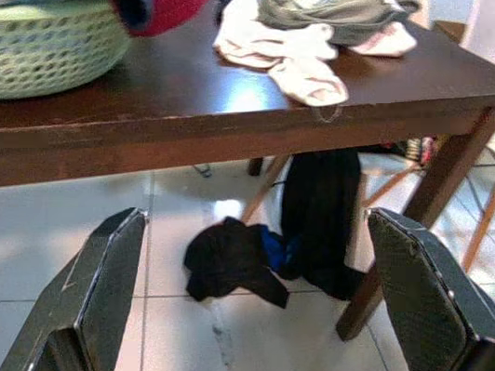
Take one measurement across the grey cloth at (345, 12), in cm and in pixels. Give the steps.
Actual size: about 21.7 cm
Opposite edges: (258, 12), (410, 13)
Size in the image = sqrt((410 - 258)^2 + (13 - 12)^2) = 152 px
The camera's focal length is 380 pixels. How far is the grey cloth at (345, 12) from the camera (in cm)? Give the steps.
Distance from the camera = focal length * actual size / size in the image = 380 * 21.7 / 152 = 54.2 cm
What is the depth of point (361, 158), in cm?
86.4
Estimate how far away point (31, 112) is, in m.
0.319
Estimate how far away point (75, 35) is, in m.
0.294
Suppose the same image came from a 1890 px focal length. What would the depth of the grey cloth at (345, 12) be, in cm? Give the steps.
Distance from the camera = focal length * actual size / size in the image = 1890 * 21.7 / 152 = 269.8 cm
